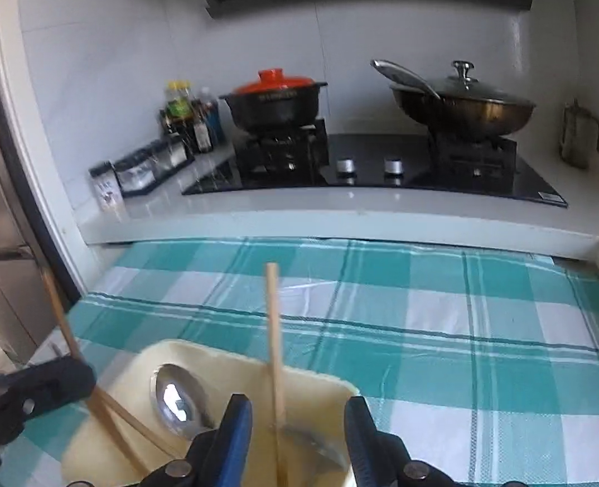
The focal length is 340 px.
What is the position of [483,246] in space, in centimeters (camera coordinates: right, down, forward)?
(28.3, -0.7, 47.7)

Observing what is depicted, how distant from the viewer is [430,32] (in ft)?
2.615

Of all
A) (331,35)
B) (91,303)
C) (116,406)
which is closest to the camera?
(116,406)

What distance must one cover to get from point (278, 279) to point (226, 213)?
0.568 ft

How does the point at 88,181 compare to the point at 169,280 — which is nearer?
the point at 169,280

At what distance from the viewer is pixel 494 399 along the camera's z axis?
10.50 inches

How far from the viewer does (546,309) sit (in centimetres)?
35.8

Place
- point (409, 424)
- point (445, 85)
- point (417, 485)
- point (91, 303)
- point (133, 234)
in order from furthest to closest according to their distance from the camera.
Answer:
point (133, 234)
point (445, 85)
point (91, 303)
point (409, 424)
point (417, 485)

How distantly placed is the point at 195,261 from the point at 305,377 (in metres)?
0.415

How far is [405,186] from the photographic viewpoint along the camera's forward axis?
0.576 m

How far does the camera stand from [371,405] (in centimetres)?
28.8

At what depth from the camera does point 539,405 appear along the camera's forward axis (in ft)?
0.812

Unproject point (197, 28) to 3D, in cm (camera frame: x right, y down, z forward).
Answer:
(-32.4, -73.2, 94.2)

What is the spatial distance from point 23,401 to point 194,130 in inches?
39.83

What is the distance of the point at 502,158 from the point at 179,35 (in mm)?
1024

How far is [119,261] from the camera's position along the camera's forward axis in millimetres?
608

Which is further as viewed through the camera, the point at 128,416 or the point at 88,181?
the point at 88,181

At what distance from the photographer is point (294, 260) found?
51.0cm

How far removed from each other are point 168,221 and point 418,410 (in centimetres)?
53.5

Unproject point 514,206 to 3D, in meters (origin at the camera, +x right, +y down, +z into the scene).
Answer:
(0.357, -0.079, 0.494)

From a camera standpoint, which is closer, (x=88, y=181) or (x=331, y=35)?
(x=88, y=181)

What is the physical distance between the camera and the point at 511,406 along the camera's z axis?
0.840 ft

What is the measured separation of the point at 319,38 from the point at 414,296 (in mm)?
841
